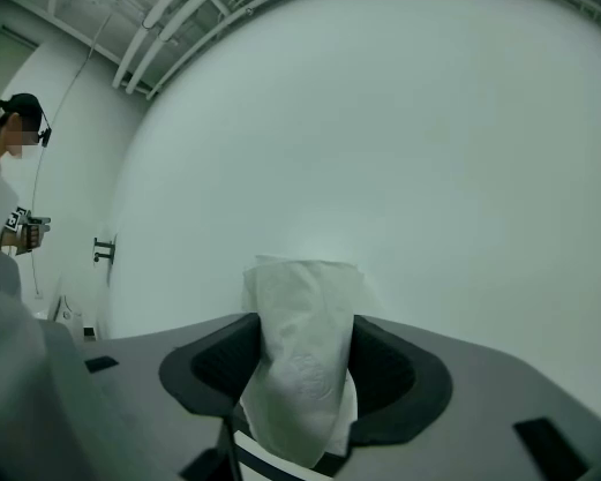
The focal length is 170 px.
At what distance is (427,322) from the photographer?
0.121 metres

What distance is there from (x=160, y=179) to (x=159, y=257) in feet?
0.829

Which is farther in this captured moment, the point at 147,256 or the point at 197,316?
the point at 147,256

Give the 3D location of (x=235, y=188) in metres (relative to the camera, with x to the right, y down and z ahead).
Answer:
(-0.096, -0.077, 0.244)

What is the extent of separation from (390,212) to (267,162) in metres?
0.173

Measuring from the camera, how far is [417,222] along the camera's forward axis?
138 millimetres

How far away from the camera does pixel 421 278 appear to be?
0.425ft

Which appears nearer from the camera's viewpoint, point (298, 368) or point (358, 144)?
point (298, 368)

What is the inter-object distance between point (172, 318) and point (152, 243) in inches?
8.01

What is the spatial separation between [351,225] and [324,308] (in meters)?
0.108

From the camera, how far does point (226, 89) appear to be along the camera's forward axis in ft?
1.171

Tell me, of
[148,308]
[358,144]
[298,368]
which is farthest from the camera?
[148,308]

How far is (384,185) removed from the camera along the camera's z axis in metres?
0.155

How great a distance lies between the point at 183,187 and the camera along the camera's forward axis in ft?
1.069

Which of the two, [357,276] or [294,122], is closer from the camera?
[357,276]

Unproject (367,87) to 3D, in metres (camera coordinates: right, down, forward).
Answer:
(0.091, -0.208, 0.180)

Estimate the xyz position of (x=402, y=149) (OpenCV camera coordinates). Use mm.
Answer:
(105, -94, 152)

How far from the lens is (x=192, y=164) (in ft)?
1.088

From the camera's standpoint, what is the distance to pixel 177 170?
0.366 m

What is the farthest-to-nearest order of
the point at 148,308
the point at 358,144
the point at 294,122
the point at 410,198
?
the point at 148,308
the point at 294,122
the point at 358,144
the point at 410,198

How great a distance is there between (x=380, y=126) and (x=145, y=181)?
2.433 ft

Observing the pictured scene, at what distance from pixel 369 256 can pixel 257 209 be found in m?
0.146

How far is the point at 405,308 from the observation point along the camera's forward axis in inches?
5.16
